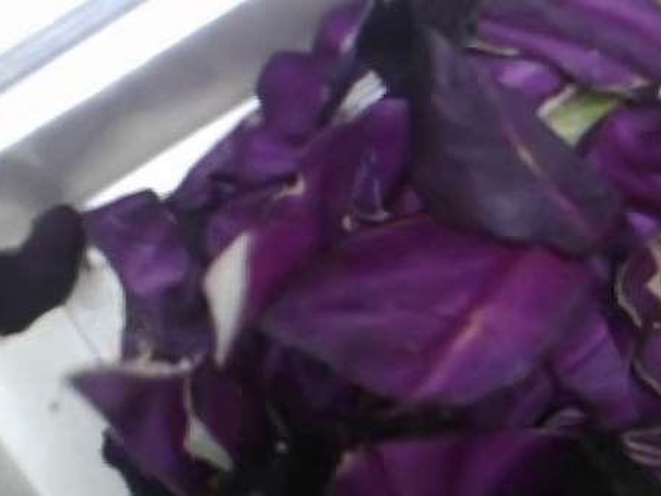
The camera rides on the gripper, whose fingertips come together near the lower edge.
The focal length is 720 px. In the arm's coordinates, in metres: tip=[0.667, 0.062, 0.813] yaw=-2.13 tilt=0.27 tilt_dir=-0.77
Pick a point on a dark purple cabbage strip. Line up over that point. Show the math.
Dark purple cabbage strip: pixel (12, 287)
Where the gripper would land: (438, 487)
Offset right in the picture ≈ -0.068 m
Offset up in the picture ≈ 0.034 m
Picture right, in the arm's axes = (cos(yaw), sin(yaw)) = (cos(-2.13), sin(-2.13)) = (-0.531, -0.848)
Picture up, in the arm's axes = (-sin(yaw), cos(yaw)) = (0.848, -0.531)
Move = offset right * picture right + offset up * picture up = -0.068 * (-0.531, -0.848) + 0.034 * (0.848, -0.531) = (0.065, 0.040) m
Goal = tip + move = (0.667, 0.062) + (0.065, 0.040) = (0.732, 0.102) m
Length of the move = sqrt(0.065^2 + 0.040^2) = 0.076 m
Already lined up (within 0.02 m)? 0.076 >= 0.02, so no
